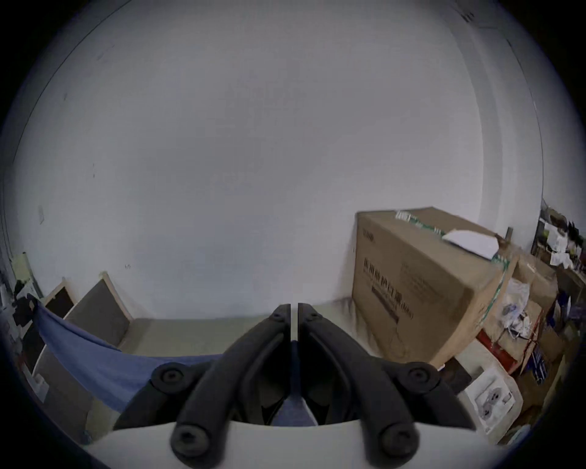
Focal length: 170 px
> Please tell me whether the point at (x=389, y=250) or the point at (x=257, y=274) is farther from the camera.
The point at (x=257, y=274)
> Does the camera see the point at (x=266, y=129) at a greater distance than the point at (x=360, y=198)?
No
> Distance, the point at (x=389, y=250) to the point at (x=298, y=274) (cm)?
44.8 centimeters
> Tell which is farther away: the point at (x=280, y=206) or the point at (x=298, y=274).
The point at (x=298, y=274)
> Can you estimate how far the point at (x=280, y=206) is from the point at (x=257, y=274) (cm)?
33.9 centimeters
